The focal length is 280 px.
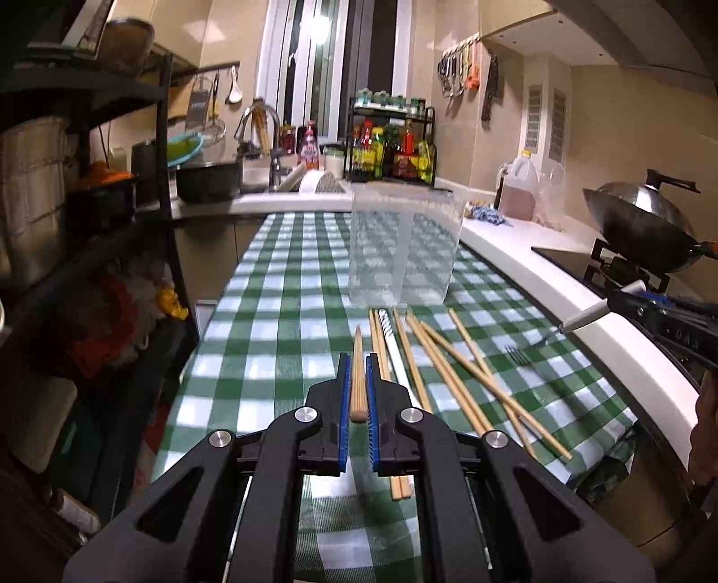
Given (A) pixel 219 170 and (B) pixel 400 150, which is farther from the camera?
(B) pixel 400 150

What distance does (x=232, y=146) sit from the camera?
1.11 metres

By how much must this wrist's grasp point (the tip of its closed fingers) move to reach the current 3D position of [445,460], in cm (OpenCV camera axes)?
(2.1, 0.6, -7.6)

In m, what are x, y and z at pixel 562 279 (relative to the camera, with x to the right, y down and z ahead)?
(0.347, -0.021, 0.380)

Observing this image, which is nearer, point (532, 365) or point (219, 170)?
point (532, 365)

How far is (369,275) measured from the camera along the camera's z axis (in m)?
0.36

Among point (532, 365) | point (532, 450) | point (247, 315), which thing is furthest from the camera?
point (247, 315)

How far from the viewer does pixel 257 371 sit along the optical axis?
0.822 ft

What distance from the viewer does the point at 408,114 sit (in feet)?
3.58

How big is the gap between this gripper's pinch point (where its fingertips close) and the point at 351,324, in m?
0.20

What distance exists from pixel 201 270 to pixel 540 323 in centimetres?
93.6

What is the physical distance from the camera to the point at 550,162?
775 mm

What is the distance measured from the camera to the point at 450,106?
968mm

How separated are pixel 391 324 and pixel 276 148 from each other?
1.05 m

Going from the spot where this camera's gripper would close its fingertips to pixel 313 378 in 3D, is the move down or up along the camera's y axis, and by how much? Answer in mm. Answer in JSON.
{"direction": "down", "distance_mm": 48}

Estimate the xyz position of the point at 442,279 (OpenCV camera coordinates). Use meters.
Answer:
(0.117, -0.018, 0.380)

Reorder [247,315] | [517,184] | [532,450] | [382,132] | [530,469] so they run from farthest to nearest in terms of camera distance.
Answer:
[382,132]
[517,184]
[247,315]
[532,450]
[530,469]

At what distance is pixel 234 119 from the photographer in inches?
41.21

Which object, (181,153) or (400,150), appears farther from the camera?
(400,150)

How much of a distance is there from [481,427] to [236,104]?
1.48 metres

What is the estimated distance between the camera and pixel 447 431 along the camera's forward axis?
2.59 inches

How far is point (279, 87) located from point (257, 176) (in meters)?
0.54

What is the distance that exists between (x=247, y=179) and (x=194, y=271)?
0.57m

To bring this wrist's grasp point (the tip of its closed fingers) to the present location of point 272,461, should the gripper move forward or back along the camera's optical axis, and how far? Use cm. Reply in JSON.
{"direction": "back", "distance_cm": 7.6}

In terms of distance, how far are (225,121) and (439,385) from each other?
1415mm

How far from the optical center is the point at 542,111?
2.282ft

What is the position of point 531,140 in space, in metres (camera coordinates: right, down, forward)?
(0.662, -0.583, 0.796)
